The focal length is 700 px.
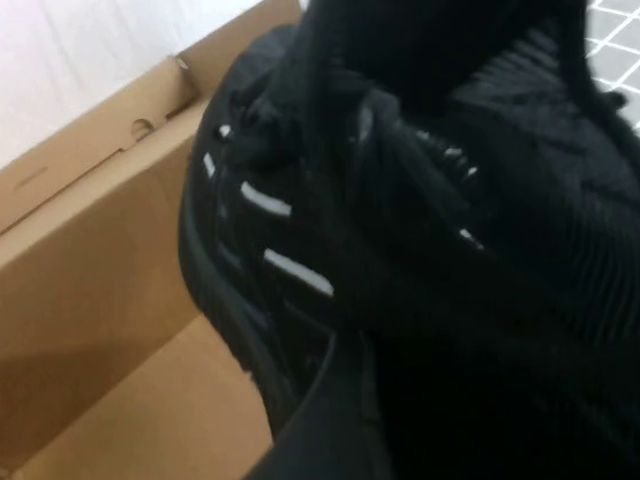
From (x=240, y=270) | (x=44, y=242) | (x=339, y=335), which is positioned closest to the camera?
(x=339, y=335)

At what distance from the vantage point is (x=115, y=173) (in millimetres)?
438

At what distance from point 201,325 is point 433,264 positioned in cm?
36.1

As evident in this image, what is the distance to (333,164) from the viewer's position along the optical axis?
119mm

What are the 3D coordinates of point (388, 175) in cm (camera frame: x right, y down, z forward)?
(1.1, -1.1, 11.6)

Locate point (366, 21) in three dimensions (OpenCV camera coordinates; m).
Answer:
(0.008, -0.036, 0.116)

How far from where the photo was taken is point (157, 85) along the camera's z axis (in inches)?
22.86

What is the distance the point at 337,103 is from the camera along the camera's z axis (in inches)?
4.73

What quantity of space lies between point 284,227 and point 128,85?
48.2 centimetres

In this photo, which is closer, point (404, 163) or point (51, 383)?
point (404, 163)

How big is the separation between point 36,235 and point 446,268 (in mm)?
317

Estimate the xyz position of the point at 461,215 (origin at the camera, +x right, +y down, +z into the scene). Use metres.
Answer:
(0.023, -0.004, 0.116)

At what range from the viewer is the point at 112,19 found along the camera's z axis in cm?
56.3

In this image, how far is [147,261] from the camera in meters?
0.413

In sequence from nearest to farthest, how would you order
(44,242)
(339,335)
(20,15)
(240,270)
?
(339,335) < (240,270) < (44,242) < (20,15)

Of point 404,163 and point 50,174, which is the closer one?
point 404,163

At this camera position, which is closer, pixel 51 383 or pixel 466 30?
pixel 466 30

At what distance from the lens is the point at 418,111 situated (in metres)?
0.122

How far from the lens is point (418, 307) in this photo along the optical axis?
117 millimetres

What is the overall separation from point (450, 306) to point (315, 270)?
25mm

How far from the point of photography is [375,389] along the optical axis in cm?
8.8

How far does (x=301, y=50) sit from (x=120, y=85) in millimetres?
505

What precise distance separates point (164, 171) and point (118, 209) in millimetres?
34
